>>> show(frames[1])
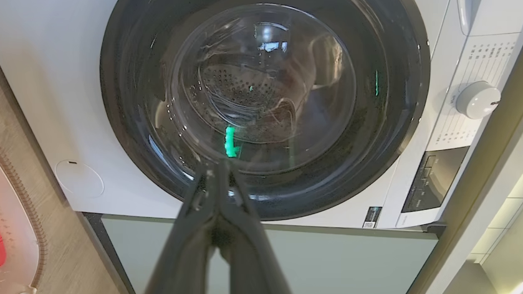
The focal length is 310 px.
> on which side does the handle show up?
left
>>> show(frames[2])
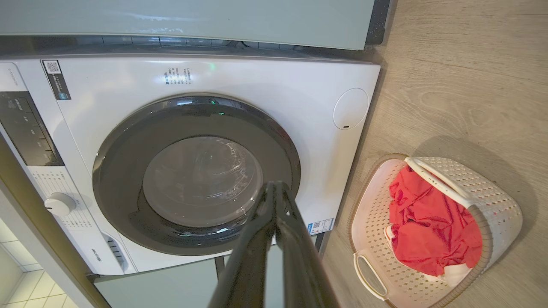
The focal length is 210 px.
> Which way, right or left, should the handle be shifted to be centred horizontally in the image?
left
